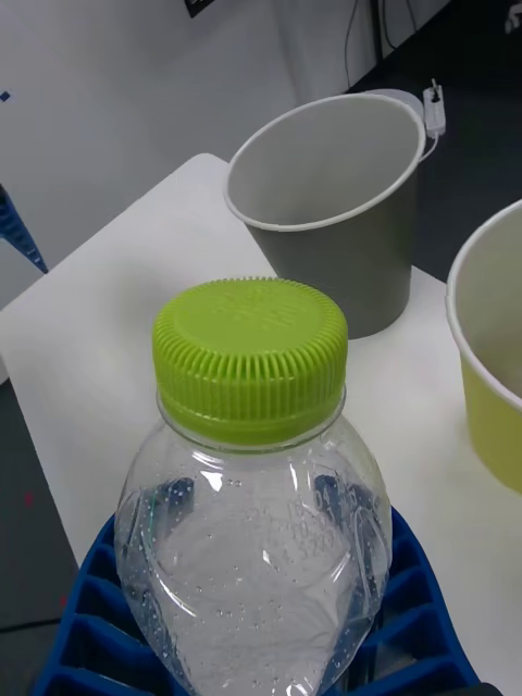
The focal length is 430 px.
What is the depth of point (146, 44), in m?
1.566
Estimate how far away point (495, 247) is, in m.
0.328
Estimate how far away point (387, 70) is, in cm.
228.6
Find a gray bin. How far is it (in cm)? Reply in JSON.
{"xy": [336, 197], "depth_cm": 57.9}
